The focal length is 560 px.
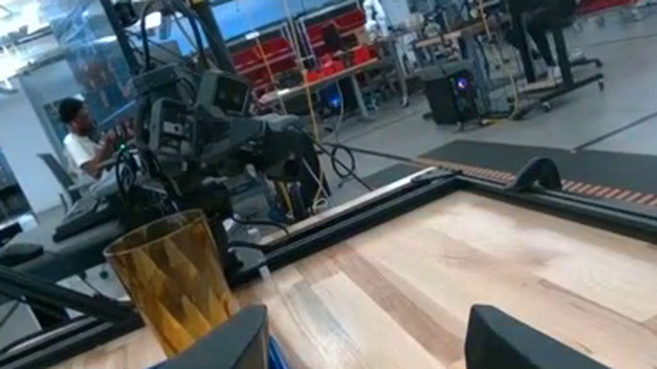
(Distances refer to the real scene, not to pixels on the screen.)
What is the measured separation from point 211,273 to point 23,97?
5413 mm

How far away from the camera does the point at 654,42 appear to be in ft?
18.720

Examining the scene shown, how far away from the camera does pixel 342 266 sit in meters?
0.700

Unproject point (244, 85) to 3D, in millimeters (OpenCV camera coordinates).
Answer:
(-96, -111, 649)

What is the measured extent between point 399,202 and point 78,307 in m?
0.461

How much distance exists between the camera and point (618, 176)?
332.0 cm

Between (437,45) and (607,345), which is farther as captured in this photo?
(437,45)

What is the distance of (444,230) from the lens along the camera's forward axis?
70.4 centimetres

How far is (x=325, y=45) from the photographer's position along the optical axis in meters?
5.502

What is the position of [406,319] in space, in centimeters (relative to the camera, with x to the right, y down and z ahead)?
(7.2, 12.6, 51.6)

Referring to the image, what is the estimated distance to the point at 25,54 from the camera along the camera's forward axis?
506.8 centimetres

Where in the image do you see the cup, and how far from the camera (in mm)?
(171, 281), 438 mm

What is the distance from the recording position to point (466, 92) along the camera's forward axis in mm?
5495

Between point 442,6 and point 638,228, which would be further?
point 442,6

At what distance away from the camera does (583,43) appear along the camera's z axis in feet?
20.555

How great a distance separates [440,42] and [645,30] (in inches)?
93.21

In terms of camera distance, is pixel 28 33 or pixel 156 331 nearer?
pixel 156 331

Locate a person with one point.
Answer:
(80, 128)

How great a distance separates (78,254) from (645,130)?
3797mm
